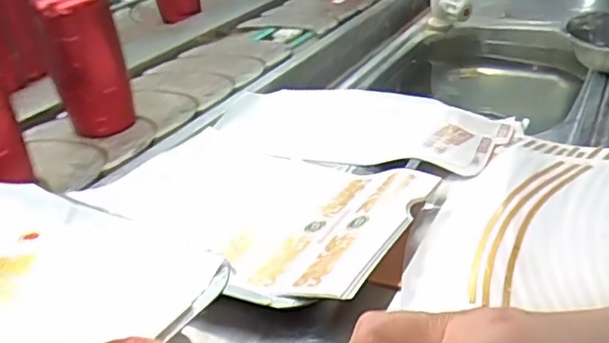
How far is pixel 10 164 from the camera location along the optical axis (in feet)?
1.995

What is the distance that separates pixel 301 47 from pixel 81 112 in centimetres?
37.3

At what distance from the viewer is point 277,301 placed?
433mm

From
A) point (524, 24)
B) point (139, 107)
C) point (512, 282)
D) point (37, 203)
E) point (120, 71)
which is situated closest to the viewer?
point (512, 282)

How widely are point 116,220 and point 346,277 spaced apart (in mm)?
198

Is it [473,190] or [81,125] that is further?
[81,125]

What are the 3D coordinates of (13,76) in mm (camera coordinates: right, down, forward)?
(-419, -137, 881)

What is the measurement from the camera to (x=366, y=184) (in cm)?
56.6

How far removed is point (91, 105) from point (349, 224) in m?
0.385

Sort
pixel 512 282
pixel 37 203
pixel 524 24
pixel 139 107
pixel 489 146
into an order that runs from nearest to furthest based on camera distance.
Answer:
pixel 512 282 < pixel 37 203 < pixel 489 146 < pixel 139 107 < pixel 524 24

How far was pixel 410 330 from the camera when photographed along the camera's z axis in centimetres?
23.0

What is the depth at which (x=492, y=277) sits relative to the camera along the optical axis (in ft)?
1.386

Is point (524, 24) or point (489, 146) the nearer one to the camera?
point (489, 146)

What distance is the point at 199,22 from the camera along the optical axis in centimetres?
122.4

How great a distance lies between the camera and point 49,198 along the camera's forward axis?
0.531 metres

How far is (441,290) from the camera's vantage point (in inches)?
17.19

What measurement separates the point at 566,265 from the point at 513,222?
55 millimetres

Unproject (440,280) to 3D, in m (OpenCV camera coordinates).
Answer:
(0.108, 0.086, 0.446)

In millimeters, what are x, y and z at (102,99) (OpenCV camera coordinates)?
(-236, -84, 704)

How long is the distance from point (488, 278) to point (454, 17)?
69.4 cm

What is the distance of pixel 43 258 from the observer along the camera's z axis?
1.547 feet

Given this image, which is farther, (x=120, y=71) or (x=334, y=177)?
(x=120, y=71)

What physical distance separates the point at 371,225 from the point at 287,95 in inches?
13.79
